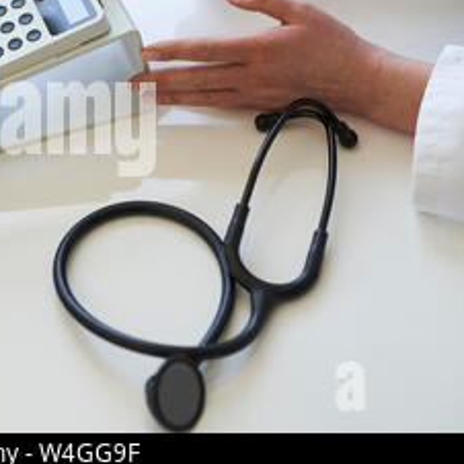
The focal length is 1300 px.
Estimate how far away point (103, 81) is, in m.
0.899
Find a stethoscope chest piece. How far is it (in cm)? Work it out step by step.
Location: (177, 393)
Edge pixels: (175, 430), (177, 356)
Size in the image = √((177 − 175)² + (430 − 356)²) = 74 px
Actual size ≈ 4.2 cm
Depth = focal length × actual size / size in the image = 1300 × 4.2 / 74 = 73.8 cm
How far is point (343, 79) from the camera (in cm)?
86.8
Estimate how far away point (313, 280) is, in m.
0.794
